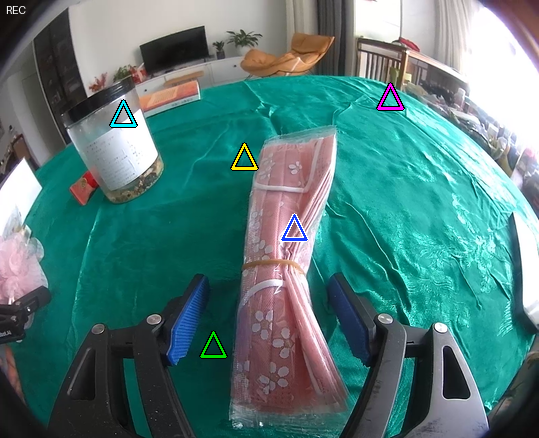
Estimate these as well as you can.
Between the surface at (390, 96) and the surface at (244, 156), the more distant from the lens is the surface at (390, 96).
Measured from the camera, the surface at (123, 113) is 13.8 cm away.
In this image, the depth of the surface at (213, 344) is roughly 10.3 cm.
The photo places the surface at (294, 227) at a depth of 10.3 cm.
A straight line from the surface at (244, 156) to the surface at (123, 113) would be 13.6 cm long.
